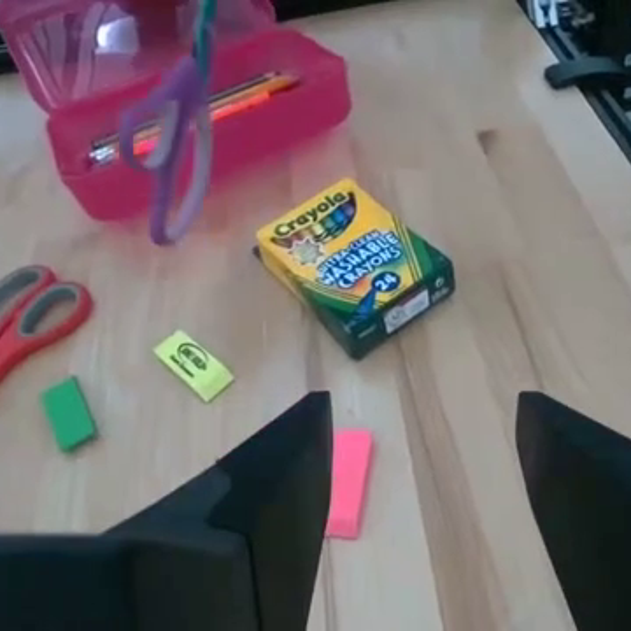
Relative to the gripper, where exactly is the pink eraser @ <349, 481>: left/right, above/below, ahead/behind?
0.9 in left, 4.1 in down, 4.9 in forward
